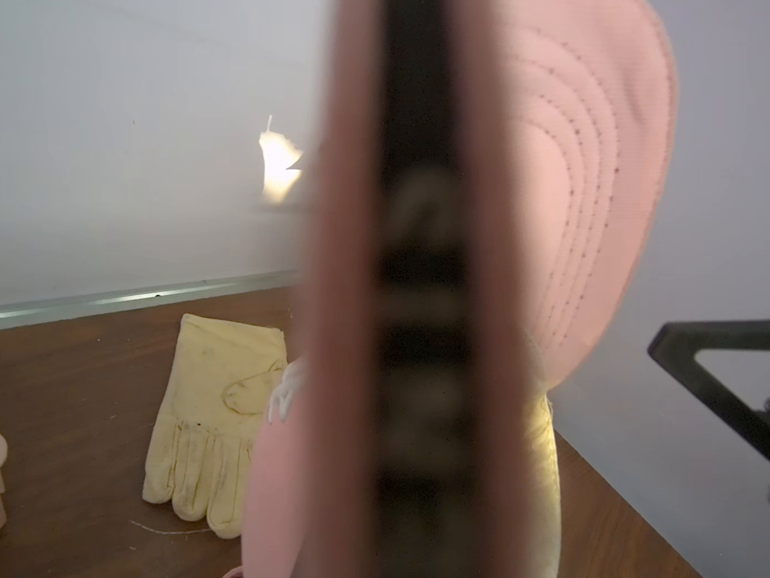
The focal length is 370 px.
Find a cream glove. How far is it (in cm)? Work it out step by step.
Pixel: (227, 368)
Opposite edges: (187, 520), (239, 323)
Size in pixels = √((239 − 187)² + (520 − 323)²) = 204 px
Real size ≈ 22.1 cm
Distance = focal length × real size / size in pixels = 370 × 22.1 / 204 = 40.1 cm
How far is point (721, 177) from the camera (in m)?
0.436
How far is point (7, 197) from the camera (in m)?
0.351
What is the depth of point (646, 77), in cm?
9.3
